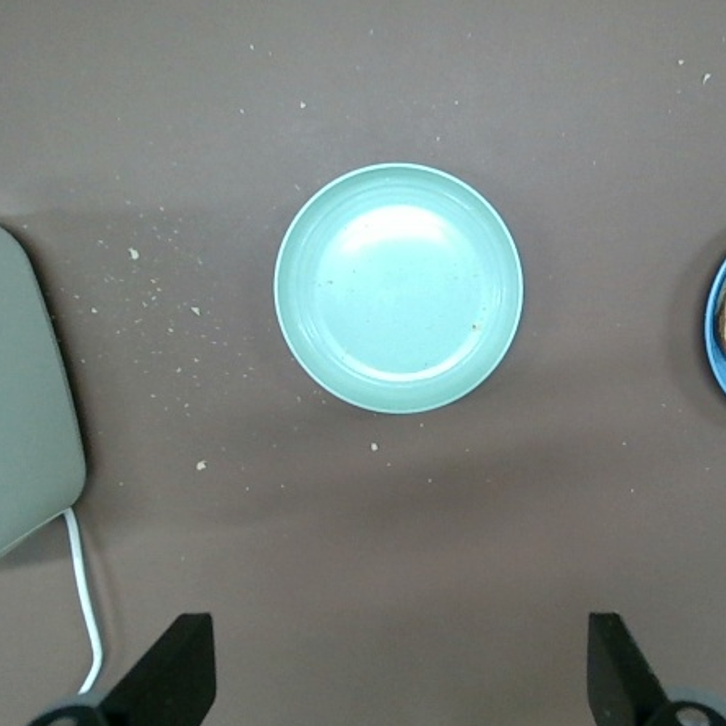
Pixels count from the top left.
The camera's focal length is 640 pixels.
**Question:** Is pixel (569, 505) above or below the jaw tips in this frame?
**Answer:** Above

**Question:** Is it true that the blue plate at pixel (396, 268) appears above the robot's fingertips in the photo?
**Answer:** Yes

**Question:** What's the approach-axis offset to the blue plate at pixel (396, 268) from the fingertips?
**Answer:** 36.8 cm

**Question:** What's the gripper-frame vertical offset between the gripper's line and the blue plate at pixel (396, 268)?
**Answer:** Up by 12.7 cm

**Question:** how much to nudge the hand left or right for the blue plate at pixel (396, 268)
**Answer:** Left by 2.9 cm

